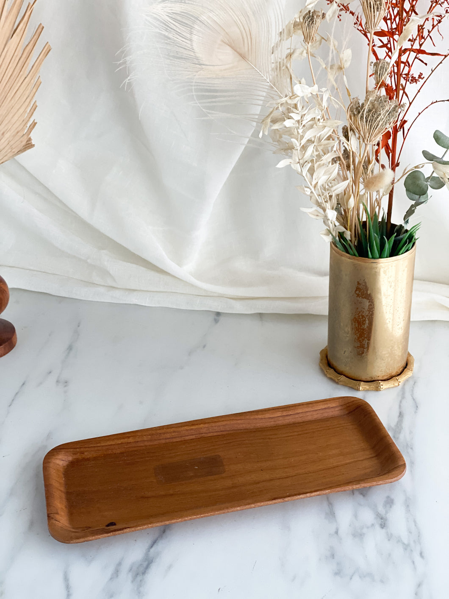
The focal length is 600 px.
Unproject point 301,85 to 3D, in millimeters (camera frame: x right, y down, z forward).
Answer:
(81, -224, 634)

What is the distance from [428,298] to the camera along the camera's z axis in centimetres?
95

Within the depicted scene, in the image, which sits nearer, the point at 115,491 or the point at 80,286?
the point at 115,491

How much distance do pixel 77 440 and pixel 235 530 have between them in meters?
0.24

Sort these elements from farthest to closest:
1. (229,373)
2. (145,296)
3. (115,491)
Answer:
(145,296)
(229,373)
(115,491)

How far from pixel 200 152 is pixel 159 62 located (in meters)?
0.16

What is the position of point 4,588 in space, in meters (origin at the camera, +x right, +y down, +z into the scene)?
(-0.21, 0.28, 0.58)

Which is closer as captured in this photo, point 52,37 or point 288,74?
point 288,74

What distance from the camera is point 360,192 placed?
83 cm

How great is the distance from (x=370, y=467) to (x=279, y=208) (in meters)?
0.44

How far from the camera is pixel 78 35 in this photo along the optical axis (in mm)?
908

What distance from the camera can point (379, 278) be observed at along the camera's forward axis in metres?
0.73

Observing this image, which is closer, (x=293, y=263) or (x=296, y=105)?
(x=296, y=105)

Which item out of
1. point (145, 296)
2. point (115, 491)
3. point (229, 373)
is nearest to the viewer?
point (115, 491)

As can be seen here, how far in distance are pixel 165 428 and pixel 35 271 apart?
0.46 m

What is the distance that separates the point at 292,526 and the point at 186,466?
0.46ft

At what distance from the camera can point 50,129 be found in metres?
0.96

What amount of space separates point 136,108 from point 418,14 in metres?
0.42

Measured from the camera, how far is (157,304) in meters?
1.01

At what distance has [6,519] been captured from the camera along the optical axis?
65 centimetres

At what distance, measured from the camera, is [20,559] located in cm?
61

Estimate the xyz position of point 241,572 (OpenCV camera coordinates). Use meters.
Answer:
(0.02, 0.27, 0.59)

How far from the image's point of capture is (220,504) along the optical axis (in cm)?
64
